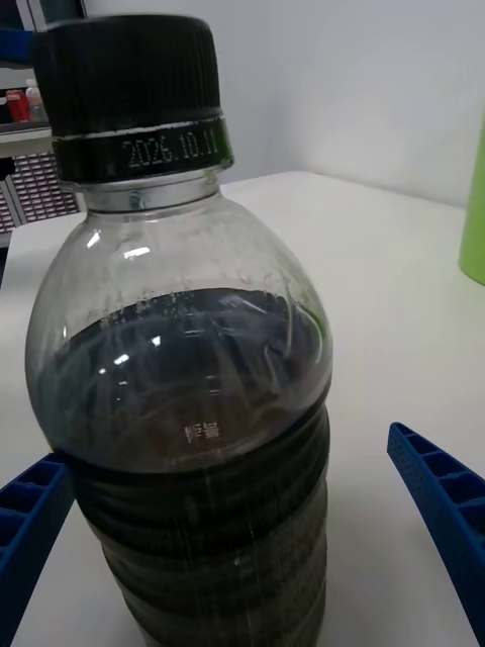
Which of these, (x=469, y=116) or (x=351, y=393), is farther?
(x=469, y=116)

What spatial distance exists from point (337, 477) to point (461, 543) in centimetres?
11.3

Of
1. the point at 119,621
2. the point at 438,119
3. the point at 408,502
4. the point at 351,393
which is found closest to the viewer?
the point at 119,621

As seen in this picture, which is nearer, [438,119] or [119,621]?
[119,621]

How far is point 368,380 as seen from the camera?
261 mm

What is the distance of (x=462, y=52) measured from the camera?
1.599 ft

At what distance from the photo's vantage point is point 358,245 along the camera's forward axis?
0.47m

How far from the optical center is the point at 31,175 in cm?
302.6

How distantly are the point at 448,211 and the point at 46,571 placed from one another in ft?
1.94

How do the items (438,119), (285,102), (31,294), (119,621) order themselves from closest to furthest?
(119,621) < (31,294) < (438,119) < (285,102)

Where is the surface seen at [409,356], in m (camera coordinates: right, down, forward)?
(0.120, 0.021, 0.278)

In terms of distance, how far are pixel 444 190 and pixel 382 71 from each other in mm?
211

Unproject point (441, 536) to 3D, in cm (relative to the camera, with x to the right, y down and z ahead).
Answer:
(5.2, 5.4, 10.1)

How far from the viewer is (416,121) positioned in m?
0.57

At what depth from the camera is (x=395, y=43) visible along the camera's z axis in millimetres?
567

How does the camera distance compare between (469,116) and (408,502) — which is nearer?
(408,502)

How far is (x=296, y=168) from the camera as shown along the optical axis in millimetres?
889

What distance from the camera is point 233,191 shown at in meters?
0.76

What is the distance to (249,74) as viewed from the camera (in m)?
0.95

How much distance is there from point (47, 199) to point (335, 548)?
3552mm

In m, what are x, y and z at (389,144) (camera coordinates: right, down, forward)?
(0.242, -0.293, 0.632)

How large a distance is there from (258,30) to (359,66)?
0.36 metres

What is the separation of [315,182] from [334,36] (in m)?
0.24
